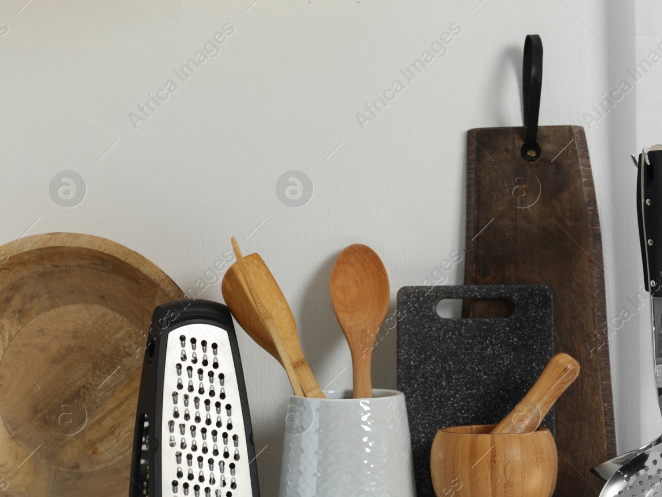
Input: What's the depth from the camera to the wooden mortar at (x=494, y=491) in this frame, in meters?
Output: 0.944 meters
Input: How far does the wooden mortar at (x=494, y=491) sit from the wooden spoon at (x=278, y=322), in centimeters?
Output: 24.3 centimeters
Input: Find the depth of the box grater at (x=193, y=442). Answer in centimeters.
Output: 98.8 centimeters
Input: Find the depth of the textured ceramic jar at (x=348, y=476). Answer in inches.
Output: 38.1 inches
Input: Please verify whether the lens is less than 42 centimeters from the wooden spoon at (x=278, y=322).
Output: nope
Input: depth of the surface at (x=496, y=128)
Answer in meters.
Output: 1.093 meters
